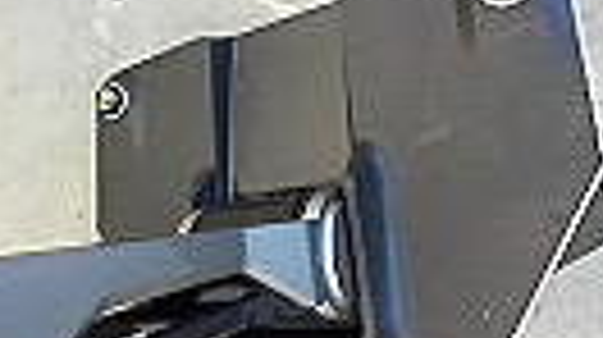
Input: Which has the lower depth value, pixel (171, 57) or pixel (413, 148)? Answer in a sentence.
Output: Pixel (413, 148) sits closer.
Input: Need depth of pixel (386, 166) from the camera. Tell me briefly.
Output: Somewhere near 42.2 cm.
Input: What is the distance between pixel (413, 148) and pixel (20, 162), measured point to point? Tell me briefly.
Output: 115.3 cm or so.
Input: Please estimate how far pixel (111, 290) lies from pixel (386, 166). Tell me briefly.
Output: 29.1 cm or so.
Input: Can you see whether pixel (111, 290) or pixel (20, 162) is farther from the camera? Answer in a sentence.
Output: I think pixel (20, 162).
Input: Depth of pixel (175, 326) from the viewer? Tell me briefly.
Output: Approximately 25.6 cm.
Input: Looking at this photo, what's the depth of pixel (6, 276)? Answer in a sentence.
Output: It's roughly 16.6 cm from the lens.
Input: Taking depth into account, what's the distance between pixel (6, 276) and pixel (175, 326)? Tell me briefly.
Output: Just about 11.2 cm.
